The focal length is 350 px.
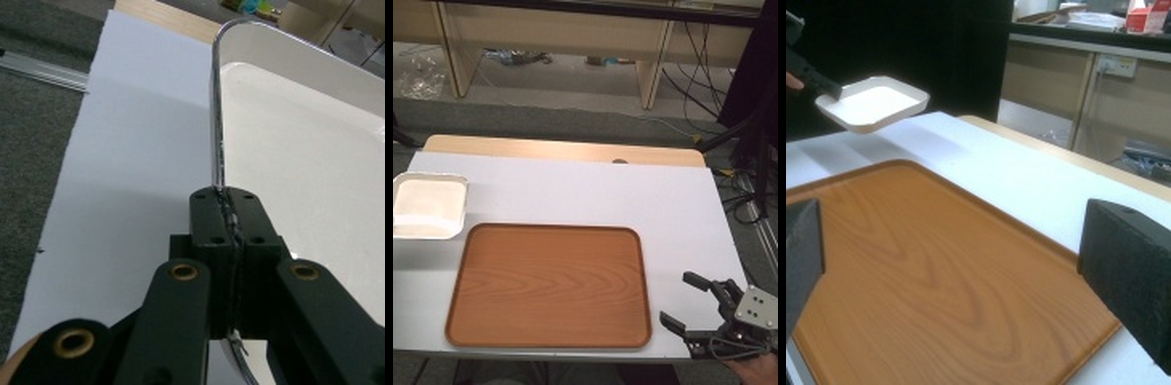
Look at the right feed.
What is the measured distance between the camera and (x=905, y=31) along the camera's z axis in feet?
2.86

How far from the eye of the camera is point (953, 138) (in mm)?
668

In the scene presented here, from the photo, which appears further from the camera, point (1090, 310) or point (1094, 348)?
point (1090, 310)

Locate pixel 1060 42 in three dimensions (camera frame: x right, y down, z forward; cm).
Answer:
(41.8, -77.8, 189.7)

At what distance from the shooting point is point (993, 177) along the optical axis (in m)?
0.54

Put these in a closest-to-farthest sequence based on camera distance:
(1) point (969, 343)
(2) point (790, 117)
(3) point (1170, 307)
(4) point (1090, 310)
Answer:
(3) point (1170, 307), (1) point (969, 343), (4) point (1090, 310), (2) point (790, 117)

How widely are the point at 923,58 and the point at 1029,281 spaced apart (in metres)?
0.78

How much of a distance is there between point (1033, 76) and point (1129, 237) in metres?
2.18

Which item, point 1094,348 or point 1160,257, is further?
point 1094,348

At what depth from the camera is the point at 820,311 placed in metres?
0.28

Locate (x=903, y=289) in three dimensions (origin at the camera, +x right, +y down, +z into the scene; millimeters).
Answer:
(-69, 89, 314)

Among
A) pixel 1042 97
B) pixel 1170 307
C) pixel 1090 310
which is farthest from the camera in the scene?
pixel 1042 97

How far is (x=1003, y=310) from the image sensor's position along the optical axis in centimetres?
30.9

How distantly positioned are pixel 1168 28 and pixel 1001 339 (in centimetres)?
214.5

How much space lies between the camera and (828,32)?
722 mm

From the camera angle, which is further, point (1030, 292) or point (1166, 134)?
point (1166, 134)

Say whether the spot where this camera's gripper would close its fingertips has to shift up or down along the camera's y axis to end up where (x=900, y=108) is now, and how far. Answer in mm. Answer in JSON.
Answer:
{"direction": "up", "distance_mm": 147}

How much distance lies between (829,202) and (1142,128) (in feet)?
5.62

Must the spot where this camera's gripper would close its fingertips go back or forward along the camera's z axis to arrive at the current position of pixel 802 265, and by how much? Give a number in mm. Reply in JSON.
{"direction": "back", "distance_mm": 36}

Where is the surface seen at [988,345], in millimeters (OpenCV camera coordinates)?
(7, 119, 276)

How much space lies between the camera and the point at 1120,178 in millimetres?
678

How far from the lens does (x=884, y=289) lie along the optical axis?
311mm

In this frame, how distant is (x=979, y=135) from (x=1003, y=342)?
0.47m

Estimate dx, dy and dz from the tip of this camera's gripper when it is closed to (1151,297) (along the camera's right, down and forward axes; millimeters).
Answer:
(45, 15, -33)

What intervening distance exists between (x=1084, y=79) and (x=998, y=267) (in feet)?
5.80

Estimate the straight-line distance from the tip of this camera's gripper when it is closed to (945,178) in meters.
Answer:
0.38

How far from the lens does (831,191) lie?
44.8cm
